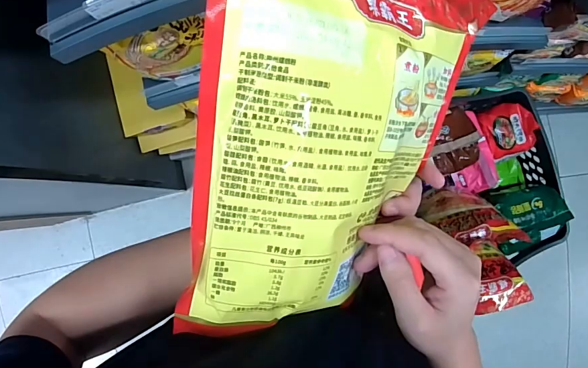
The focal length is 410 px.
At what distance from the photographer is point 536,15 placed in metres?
0.675

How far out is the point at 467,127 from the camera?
73.8cm

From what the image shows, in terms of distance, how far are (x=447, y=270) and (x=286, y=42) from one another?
170mm

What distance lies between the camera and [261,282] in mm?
238

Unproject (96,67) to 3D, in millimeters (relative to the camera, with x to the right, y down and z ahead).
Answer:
(-421, -275, 813)

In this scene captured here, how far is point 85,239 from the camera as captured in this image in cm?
142.7

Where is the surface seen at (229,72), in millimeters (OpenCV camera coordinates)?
(-29, -53, 187)

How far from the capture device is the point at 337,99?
203mm

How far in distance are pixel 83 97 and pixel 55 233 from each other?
922 mm

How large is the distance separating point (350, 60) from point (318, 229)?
95 mm

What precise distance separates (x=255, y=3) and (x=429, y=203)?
72.1 cm

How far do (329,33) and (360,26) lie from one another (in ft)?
0.069

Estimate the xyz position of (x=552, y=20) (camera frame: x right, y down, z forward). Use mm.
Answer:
(522, -351, 660)

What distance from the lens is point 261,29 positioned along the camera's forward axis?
17.7cm

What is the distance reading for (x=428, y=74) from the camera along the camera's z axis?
0.237m

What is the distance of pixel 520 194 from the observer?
0.878 metres

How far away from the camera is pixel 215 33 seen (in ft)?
0.583

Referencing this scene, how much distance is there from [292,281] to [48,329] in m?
0.190
